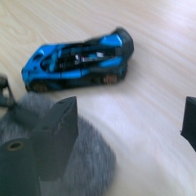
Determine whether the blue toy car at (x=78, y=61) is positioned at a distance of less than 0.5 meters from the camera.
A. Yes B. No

A

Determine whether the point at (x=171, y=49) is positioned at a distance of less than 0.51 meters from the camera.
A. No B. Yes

B

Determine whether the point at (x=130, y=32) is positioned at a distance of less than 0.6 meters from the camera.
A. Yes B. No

A

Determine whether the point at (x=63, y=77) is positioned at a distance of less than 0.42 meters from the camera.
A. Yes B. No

A

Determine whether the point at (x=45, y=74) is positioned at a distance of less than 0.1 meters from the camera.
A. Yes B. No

B

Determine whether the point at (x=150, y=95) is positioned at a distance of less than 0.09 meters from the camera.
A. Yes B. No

B

